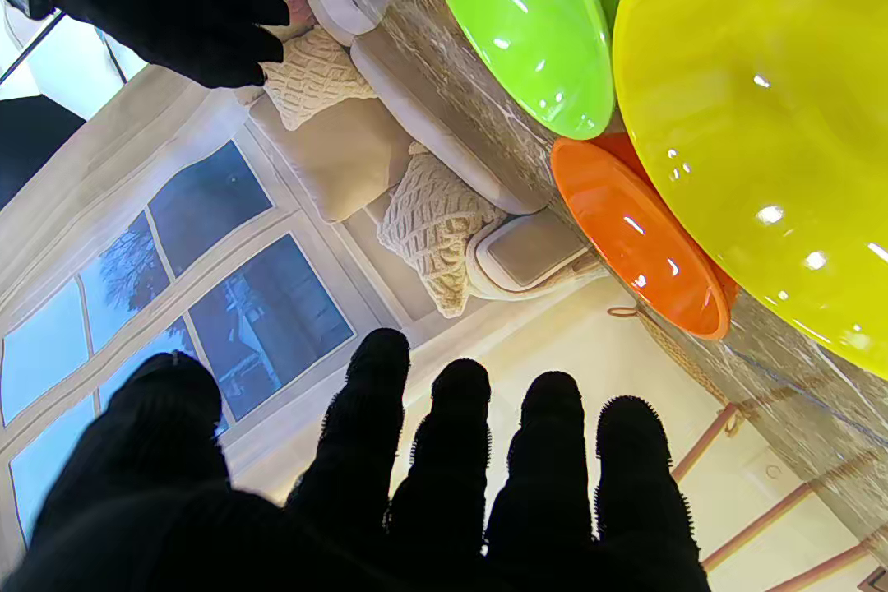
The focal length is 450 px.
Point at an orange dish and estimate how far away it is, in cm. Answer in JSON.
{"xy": [643, 238], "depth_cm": 29.3}
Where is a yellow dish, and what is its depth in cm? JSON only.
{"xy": [775, 180], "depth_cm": 15.6}
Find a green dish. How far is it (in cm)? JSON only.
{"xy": [537, 57], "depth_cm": 23.6}
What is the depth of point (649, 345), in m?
0.525
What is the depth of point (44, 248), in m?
0.877
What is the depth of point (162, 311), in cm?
72.4
